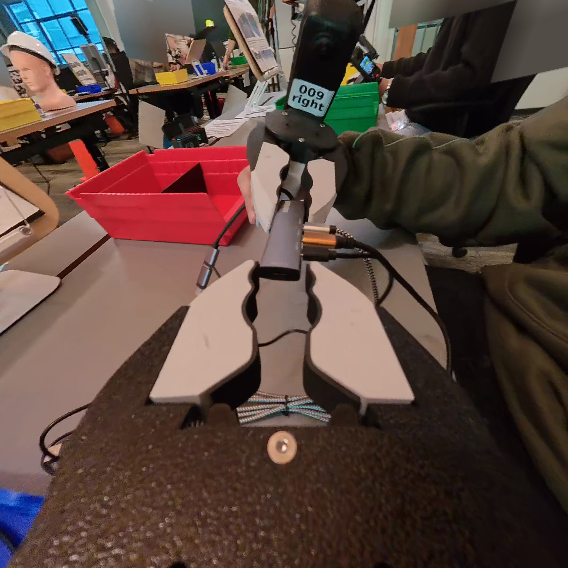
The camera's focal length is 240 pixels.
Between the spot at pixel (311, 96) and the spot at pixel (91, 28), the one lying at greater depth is the spot at pixel (91, 28).
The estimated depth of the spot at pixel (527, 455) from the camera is 0.7 feet.
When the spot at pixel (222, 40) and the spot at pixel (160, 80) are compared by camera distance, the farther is the spot at pixel (222, 40).
